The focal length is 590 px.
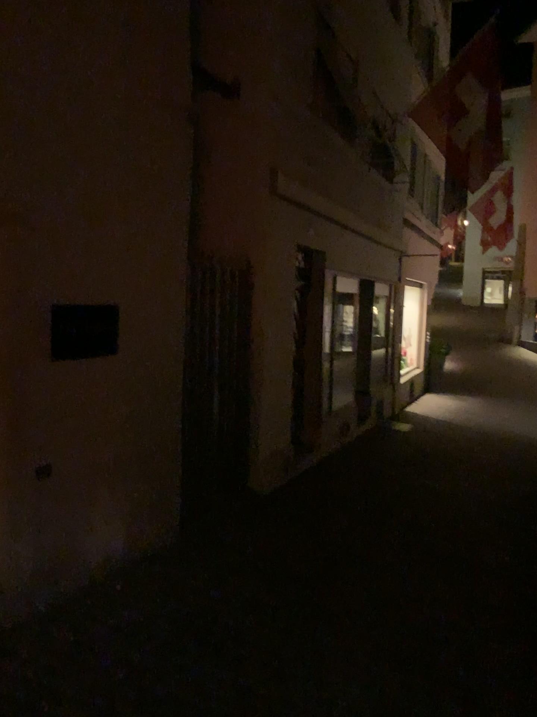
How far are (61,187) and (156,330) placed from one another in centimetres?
118

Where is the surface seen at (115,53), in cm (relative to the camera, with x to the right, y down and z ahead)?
(-87, -169, 338)

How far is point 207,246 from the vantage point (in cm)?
459

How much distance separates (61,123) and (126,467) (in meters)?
2.08

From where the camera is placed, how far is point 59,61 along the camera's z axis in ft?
9.87

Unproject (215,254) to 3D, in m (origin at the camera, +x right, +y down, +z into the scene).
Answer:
(-0.41, -0.76, 4.72)

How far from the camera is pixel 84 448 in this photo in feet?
11.4

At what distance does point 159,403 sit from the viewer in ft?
13.4

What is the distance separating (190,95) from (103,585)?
3.17 m

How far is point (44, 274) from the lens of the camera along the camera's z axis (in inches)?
122

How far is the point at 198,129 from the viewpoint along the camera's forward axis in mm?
4188

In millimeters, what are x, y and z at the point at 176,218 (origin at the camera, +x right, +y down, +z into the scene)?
(-621, -899, 4043)

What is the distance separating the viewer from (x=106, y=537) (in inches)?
146

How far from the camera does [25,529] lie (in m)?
3.13

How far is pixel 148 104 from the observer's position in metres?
3.70
